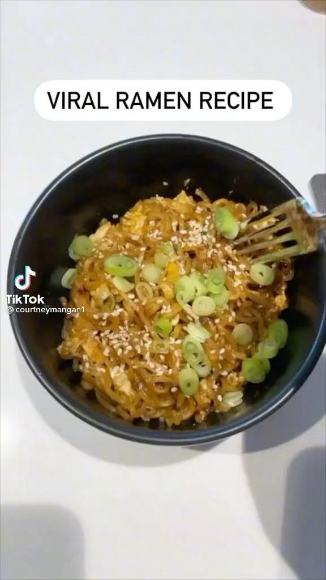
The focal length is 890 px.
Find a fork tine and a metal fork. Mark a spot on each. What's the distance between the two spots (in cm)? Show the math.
Fork tine: pixel (268, 243), depth ≈ 56.9 cm
Metal fork: pixel (282, 232), depth ≈ 57.0 cm
Offset in the image plane ≈ 1.2 cm
Depth offset = 57.0 − 56.9 = 0.1 cm
Straight-line distance = √(offset in the image plane² + depth offset²) = √(1.2² + 0.1²) = 1.2 cm
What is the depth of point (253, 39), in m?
0.689
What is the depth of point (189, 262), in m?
0.594
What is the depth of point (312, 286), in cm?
55.5
